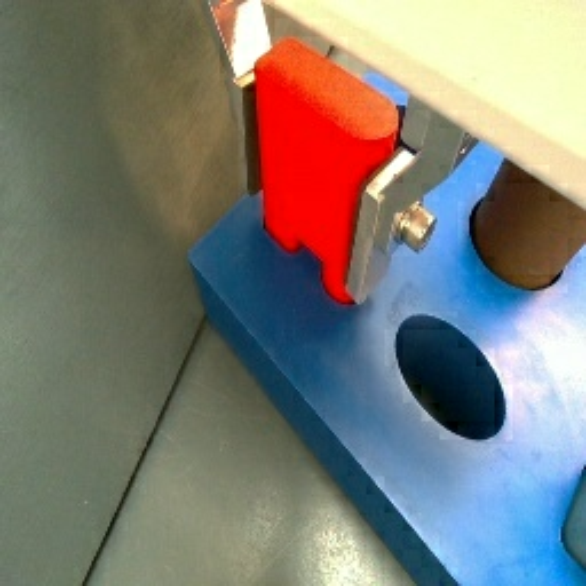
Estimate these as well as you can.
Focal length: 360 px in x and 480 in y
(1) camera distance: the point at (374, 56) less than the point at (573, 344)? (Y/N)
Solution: Y.
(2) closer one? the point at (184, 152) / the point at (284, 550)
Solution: point at (284, 550)
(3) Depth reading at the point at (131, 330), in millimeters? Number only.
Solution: 172
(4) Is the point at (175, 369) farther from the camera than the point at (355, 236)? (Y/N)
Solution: Y.
